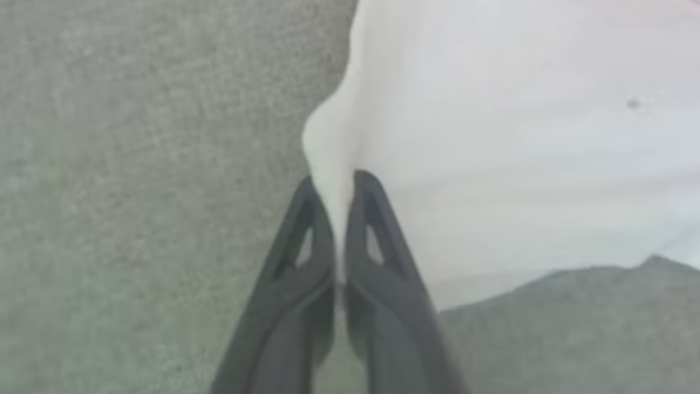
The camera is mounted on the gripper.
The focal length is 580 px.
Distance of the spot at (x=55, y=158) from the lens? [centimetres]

Estimated at 15.1 cm.

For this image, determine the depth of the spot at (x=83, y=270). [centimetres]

That's 14.9 cm.

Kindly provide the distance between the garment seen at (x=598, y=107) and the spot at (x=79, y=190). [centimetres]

That's roughly 13.5 cm.

